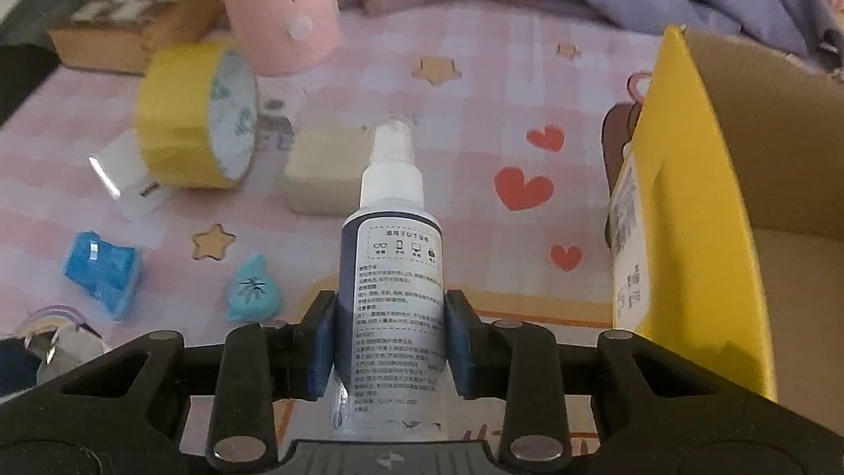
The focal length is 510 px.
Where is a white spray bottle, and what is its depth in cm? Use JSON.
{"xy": [387, 389], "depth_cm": 11.2}
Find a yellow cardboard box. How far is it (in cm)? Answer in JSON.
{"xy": [777, 203], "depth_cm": 22.7}
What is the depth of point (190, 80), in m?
0.245
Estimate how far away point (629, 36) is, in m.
0.391
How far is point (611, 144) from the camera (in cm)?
30.3
